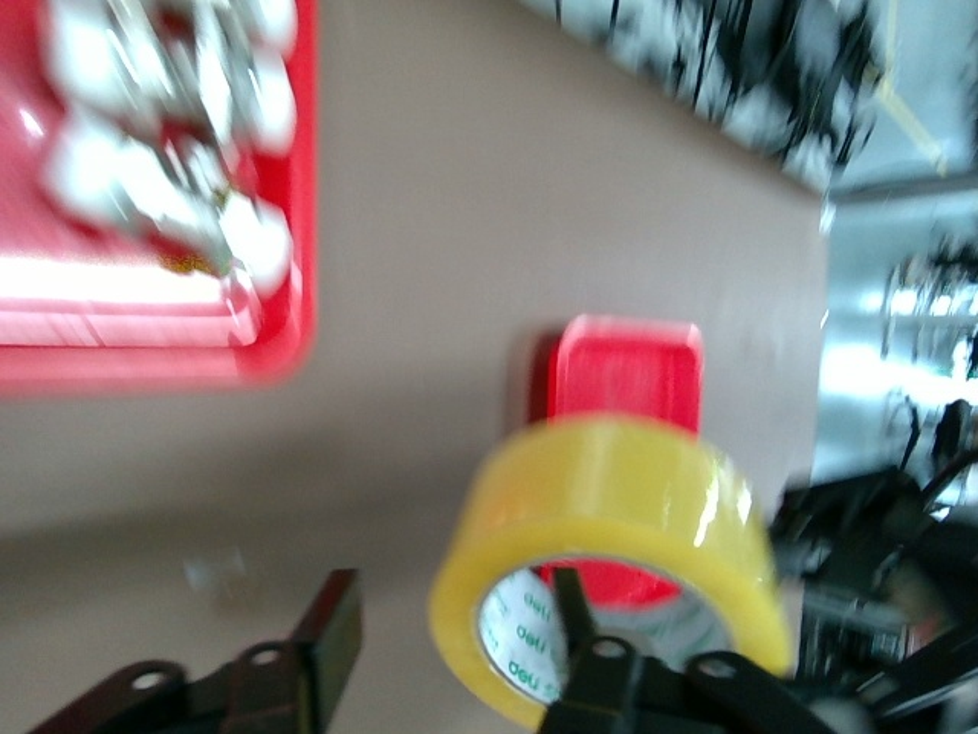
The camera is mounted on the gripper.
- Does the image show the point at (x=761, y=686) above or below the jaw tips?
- Below
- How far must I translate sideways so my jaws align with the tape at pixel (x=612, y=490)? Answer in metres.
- Right 0.041 metres
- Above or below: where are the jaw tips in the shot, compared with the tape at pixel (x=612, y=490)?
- Below
